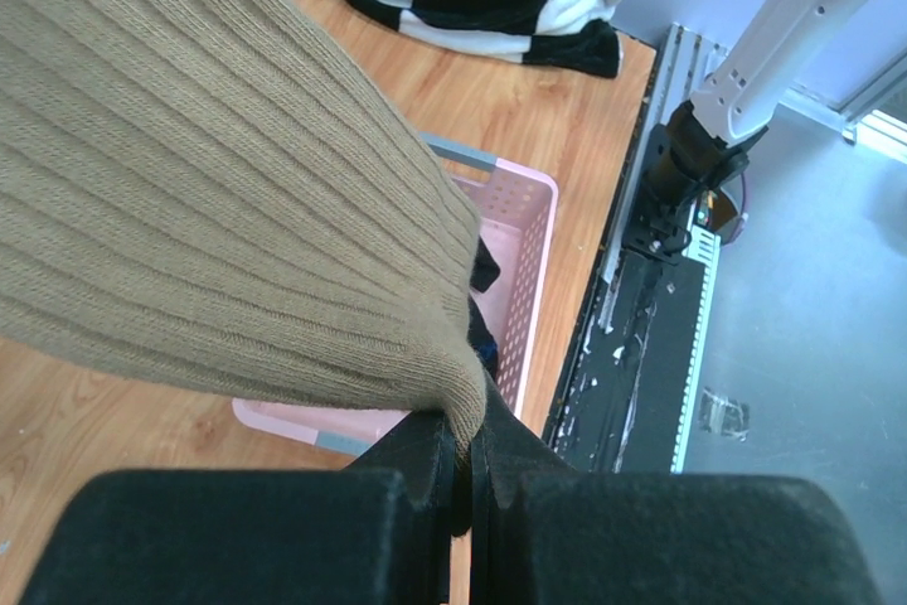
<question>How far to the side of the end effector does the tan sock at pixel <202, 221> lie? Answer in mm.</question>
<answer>left 48</answer>
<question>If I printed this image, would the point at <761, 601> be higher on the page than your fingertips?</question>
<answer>no</answer>
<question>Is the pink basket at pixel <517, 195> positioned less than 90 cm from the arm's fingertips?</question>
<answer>yes</answer>
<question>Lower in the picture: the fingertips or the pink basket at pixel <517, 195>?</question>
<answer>the fingertips</answer>
